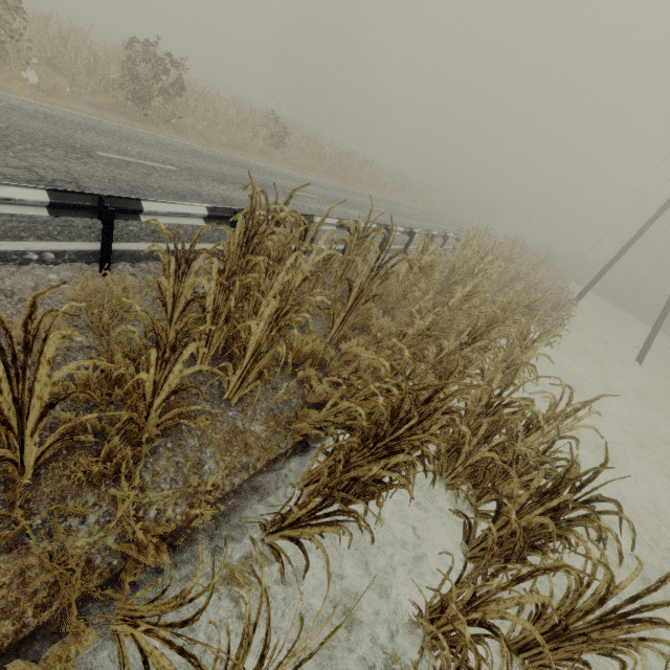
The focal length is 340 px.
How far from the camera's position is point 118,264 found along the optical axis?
4.62 m

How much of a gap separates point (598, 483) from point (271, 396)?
6.67 meters

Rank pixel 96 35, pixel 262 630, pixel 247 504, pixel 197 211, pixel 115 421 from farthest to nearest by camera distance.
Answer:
pixel 96 35, pixel 197 211, pixel 247 504, pixel 115 421, pixel 262 630

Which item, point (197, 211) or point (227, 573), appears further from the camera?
point (197, 211)

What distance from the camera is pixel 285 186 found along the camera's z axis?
12.1m

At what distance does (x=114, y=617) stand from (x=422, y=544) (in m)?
2.97

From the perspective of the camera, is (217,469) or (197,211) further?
(197,211)

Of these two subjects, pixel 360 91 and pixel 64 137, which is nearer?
pixel 64 137

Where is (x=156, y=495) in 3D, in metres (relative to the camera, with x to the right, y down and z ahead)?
(-1.28, 1.16, 2.41)

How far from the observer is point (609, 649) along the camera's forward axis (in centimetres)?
234

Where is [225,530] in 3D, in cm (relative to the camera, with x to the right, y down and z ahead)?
(-93, 166, 285)

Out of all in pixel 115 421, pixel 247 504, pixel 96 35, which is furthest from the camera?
pixel 96 35

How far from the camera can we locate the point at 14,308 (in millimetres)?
3375

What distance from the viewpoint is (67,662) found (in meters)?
1.86

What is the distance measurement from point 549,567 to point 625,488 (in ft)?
21.7

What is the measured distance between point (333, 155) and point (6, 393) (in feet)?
81.3

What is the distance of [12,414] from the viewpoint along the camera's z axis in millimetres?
1900

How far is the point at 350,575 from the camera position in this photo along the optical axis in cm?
316

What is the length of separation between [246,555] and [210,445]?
0.97 metres

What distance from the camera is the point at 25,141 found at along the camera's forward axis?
595 cm

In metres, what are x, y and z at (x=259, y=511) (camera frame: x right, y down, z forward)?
(-0.71, 1.64, 3.12)

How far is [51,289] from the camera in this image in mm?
1540
